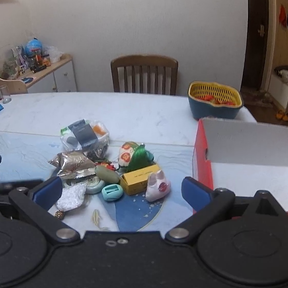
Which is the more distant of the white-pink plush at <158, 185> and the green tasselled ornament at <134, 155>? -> green tasselled ornament
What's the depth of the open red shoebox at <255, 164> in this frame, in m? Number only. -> 0.372
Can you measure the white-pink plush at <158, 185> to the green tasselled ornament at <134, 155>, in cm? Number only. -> 8.7
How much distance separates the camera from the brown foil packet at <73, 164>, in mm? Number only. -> 367
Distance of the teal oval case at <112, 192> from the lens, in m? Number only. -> 0.334
